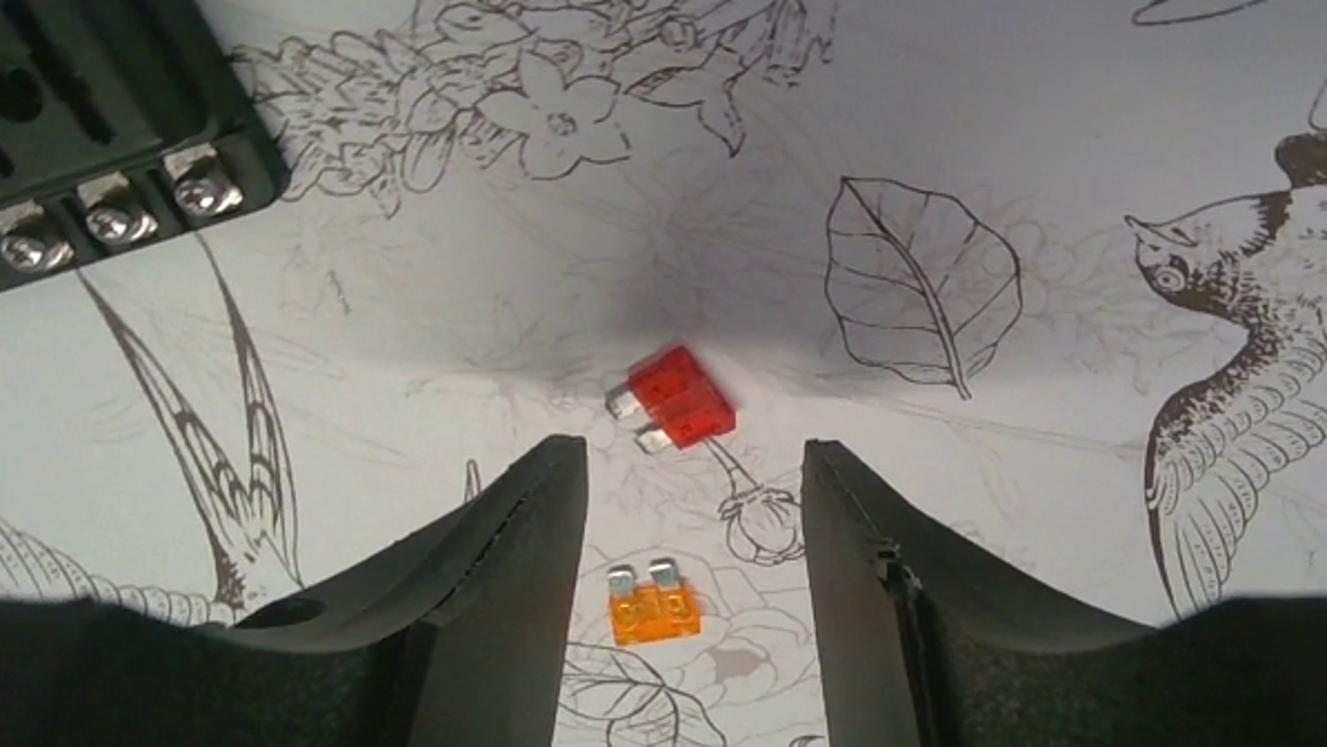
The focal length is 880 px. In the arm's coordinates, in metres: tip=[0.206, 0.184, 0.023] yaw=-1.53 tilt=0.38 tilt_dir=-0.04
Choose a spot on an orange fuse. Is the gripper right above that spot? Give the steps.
Orange fuse: pixel (659, 610)
Spot straight below the gripper: (674, 416)
Gap right in the picture ≈ -0.004 m
Gap up in the picture ≈ -0.052 m
Picture right, in the arm's axes = (cos(yaw), sin(yaw)) = (cos(-1.53), sin(-1.53)) = (0.041, -0.999)
Picture up, in the arm's axes = (-sin(yaw), cos(yaw)) = (0.999, 0.041)
Move = gap right · picture right + gap up · picture up = -0.004 · (0.041, -0.999) + (-0.052) · (0.999, 0.041) = (-0.052, 0.002) m
New position = tip + move = (0.206, 0.184) + (-0.052, 0.002) = (0.154, 0.186) m
Distance to move = √((-0.052)² + 0.002²) = 0.052 m
Lined up (within 0.02 m)? 0.052 ≥ 0.02, so no
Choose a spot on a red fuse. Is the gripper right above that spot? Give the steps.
Red fuse: pixel (667, 387)
Spot straight below the gripper: (674, 416)
Gap right in the picture ≈ -0.001 m
Gap up in the picture ≈ 0.005 m
Picture right, in the arm's axes = (cos(yaw), sin(yaw)) = (cos(-1.53), sin(-1.53)) = (0.041, -0.999)
Picture up, in the arm's axes = (-sin(yaw), cos(yaw)) = (0.999, 0.041)
Move = gap right · picture right + gap up · picture up = -0.001 · (0.041, -0.999) + 0.005 · (0.999, 0.041) = (0.005, 0.001) m
New position = tip + move = (0.206, 0.184) + (0.005, 0.001) = (0.211, 0.185) m
Distance to move = √(0.005² + 0.001²) = 0.005 m
Lined up (within 0.02 m)? 0.005 < 0.02, so yes
